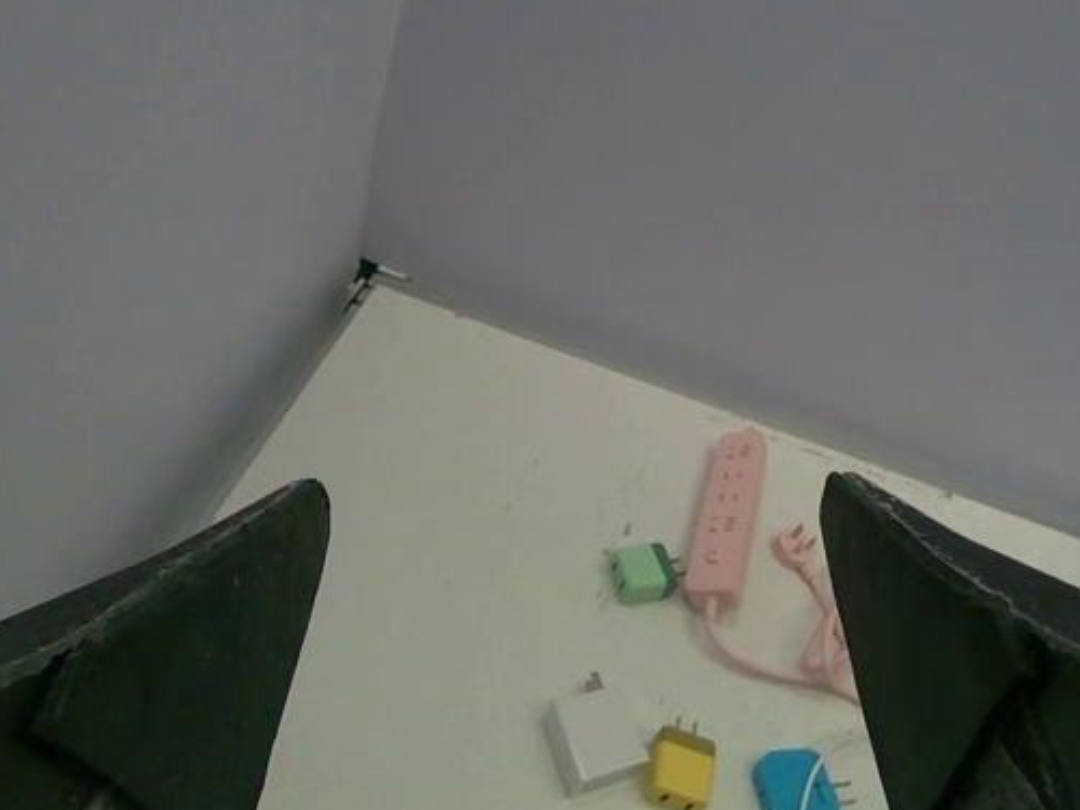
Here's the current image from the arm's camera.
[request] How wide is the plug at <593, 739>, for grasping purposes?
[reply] Roughly 5.5 cm
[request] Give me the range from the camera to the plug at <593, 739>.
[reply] Roughly 55.5 cm
